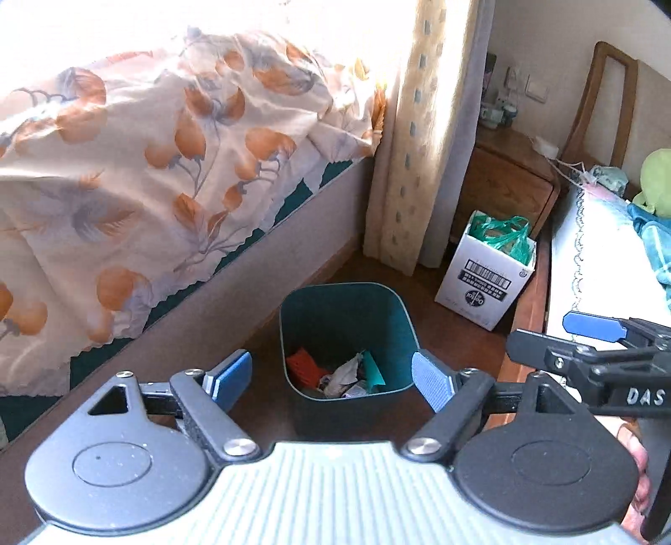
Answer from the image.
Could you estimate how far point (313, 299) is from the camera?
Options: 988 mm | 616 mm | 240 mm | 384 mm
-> 616 mm
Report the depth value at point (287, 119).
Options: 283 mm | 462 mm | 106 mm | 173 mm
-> 462 mm
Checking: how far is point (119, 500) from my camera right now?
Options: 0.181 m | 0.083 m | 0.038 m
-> 0.038 m
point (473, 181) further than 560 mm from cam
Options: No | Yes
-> Yes
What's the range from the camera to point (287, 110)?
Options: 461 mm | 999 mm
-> 461 mm
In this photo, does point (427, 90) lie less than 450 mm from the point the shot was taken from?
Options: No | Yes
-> No
